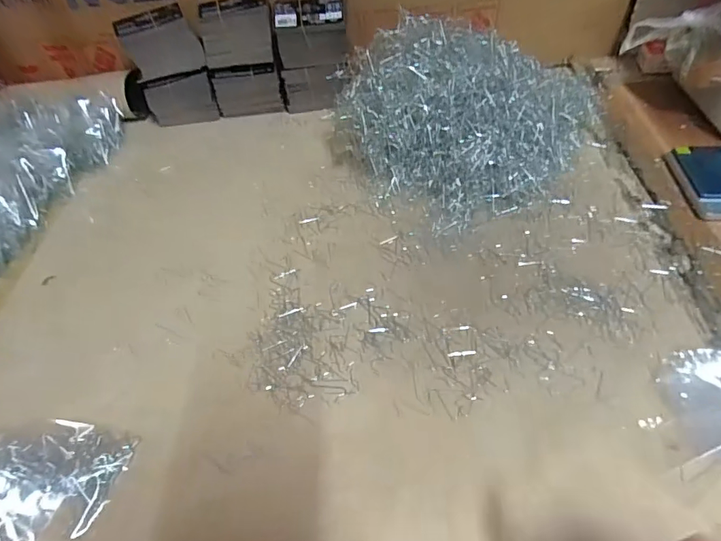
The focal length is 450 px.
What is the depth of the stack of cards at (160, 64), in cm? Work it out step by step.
Edge pixels: (145, 10), (195, 123)
Real size ≈ 18.5 cm
Size in the image = √((195 - 145)² + (123 - 10)²) = 124 px
Depth = focal length × real size / size in the image = 450 × 18.5 / 124 = 67.1 cm
